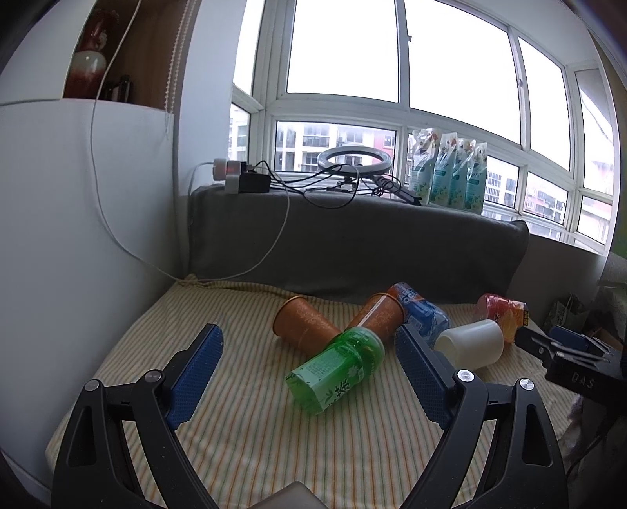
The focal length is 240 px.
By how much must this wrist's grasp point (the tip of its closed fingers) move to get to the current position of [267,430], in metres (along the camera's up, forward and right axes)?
(-0.149, 0.080, -0.044)

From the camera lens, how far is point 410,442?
19.1 cm

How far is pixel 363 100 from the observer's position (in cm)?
100.7

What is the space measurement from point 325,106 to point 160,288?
3.577ft

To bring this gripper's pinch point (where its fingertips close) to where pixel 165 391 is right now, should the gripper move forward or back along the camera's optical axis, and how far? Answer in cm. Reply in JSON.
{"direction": "back", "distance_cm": 6.8}

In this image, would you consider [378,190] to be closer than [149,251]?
No

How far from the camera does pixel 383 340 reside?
0.319m

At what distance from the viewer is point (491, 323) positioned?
0.280 m

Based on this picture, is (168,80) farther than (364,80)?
No

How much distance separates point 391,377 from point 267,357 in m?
0.177

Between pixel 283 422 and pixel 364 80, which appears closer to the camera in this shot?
pixel 283 422

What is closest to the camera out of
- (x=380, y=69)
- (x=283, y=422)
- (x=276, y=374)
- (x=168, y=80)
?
(x=283, y=422)

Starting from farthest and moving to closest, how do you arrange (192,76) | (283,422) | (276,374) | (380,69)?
1. (380,69)
2. (192,76)
3. (276,374)
4. (283,422)

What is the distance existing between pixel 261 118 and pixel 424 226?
3.298ft

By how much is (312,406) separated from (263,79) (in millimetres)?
1331

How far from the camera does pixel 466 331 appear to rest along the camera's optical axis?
277 millimetres

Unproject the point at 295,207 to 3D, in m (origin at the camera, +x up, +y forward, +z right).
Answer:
(0.104, 0.468, -0.028)

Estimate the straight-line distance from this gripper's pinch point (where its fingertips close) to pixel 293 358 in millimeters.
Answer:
222

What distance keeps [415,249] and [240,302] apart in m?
0.374

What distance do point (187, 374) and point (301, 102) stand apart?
1271 mm

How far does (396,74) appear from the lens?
0.938 metres

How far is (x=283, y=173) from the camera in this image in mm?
1194

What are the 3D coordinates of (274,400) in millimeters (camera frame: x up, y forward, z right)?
(-168, 252, -42)

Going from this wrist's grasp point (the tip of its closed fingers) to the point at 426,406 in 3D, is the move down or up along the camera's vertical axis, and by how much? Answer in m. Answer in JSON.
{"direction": "down", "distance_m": 0.019}

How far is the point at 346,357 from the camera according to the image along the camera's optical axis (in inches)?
10.05

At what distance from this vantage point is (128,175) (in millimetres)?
332

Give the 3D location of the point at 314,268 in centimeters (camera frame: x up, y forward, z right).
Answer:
(-1.7, 50.4, 1.1)
